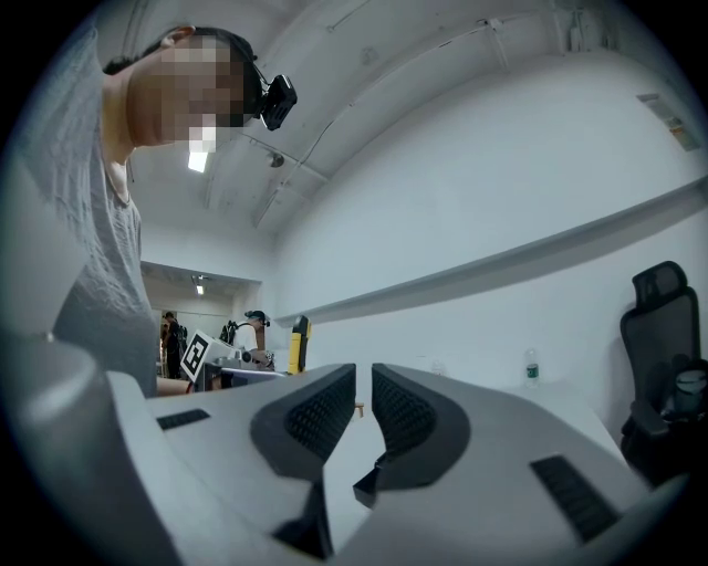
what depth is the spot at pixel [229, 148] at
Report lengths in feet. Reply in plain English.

Roughly 4.4 ft.

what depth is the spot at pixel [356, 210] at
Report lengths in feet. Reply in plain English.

Roughly 4.8 ft.

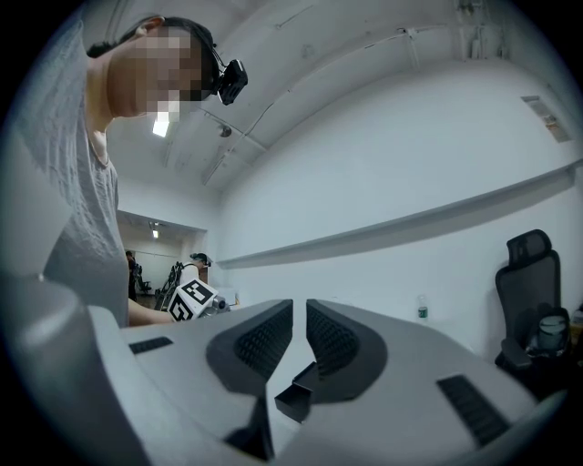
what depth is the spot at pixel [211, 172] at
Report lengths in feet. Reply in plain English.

Roughly 7.5 ft.

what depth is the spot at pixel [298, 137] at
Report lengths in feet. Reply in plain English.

Roughly 5.0 ft.

